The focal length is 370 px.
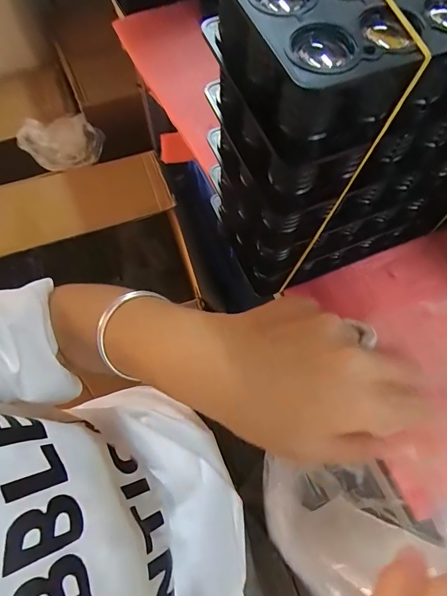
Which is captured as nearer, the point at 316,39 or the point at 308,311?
the point at 316,39

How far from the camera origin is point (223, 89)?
0.657 feet

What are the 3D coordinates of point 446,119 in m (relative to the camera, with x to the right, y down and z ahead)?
(0.106, -0.085, 0.176)

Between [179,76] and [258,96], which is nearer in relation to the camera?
[258,96]

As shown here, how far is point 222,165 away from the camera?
25.0cm

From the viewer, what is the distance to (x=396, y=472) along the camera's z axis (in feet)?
0.68

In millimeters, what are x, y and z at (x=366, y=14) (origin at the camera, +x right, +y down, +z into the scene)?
(52, -103, 134)

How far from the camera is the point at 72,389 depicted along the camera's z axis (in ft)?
0.97

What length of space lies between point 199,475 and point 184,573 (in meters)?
0.09

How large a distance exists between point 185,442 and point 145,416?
0.189ft

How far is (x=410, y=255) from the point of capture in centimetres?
29.0

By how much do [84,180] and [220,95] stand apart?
0.84 m

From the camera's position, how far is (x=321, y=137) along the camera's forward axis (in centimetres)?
15.1

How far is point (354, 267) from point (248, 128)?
0.15 meters

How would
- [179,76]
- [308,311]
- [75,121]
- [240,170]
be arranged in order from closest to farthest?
[308,311], [240,170], [179,76], [75,121]

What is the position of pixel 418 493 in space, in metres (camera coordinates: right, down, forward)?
(0.109, 0.109, 0.205)

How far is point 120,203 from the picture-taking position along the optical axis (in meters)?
1.04

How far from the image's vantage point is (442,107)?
16.6cm

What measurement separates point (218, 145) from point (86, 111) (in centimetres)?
88.0

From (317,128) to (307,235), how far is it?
0.07 m

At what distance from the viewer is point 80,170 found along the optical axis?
36.02 inches

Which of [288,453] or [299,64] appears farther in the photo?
[288,453]

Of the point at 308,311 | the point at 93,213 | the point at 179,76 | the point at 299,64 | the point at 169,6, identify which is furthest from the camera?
the point at 93,213
